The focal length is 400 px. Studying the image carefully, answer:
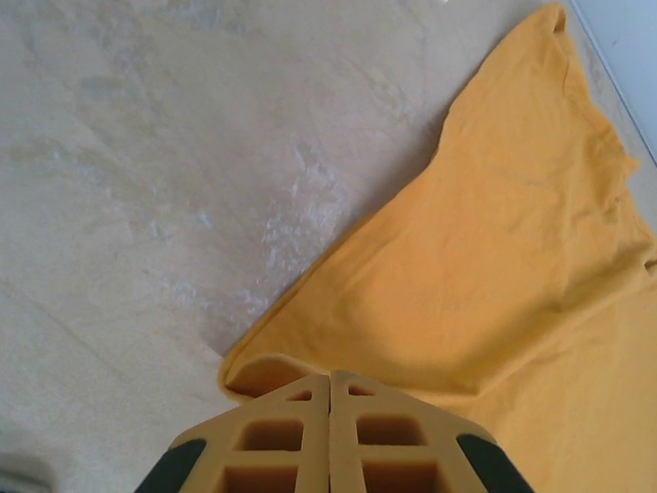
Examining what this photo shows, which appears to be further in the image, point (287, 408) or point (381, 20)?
point (381, 20)

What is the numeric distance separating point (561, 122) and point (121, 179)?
376 millimetres

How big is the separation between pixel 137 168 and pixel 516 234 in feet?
0.931

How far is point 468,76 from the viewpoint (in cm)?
31.3

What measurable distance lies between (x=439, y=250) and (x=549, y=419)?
0.182m

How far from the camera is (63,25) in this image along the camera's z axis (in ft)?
0.589

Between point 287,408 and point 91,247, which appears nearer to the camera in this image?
point 287,408

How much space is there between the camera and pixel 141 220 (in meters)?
0.190

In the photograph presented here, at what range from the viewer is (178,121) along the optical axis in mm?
201

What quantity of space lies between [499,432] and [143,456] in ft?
0.804

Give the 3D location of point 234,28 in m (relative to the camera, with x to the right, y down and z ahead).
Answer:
(-0.050, -0.119, 0.220)

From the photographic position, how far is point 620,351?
39.4 centimetres

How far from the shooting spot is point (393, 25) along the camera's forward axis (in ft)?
0.911

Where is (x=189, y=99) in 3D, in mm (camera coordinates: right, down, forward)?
(-69, -74, 205)

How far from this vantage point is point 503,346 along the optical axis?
296 millimetres

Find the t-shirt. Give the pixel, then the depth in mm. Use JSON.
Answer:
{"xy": [493, 267], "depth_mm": 309}

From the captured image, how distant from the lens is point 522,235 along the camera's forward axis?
0.329 m

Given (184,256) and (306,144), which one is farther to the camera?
(306,144)
